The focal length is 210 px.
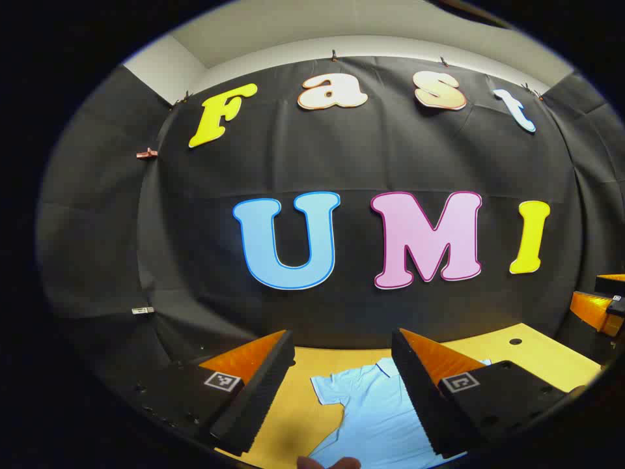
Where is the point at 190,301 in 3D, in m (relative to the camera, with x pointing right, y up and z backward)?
(-0.506, -0.296, -0.701)

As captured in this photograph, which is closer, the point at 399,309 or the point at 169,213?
the point at 399,309

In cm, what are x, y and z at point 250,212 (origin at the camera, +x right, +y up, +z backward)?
(-19.6, 7.7, -63.6)

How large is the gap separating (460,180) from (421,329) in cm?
59.0

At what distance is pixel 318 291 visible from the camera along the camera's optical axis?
63.2 centimetres

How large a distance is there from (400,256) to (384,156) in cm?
35.4

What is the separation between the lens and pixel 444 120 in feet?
1.657

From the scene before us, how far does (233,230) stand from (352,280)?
0.421 metres

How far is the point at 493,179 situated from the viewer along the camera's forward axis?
0.467 meters

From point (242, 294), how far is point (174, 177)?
1.928 ft

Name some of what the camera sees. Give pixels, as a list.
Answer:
- shirt (371,410)
- table (534,355)

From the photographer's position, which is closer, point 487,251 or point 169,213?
point 487,251

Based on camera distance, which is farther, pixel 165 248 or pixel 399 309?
pixel 165 248

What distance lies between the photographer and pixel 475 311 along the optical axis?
52.2cm

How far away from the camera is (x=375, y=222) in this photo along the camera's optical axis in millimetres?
580

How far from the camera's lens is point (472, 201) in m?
0.505

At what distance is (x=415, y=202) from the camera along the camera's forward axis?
554mm

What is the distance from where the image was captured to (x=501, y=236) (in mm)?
484
